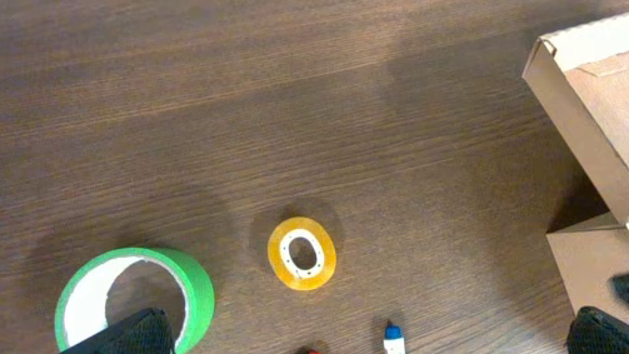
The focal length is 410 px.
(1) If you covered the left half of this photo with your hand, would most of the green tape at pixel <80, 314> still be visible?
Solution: no
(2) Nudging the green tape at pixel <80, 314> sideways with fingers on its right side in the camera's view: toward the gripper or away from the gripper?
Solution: away from the gripper
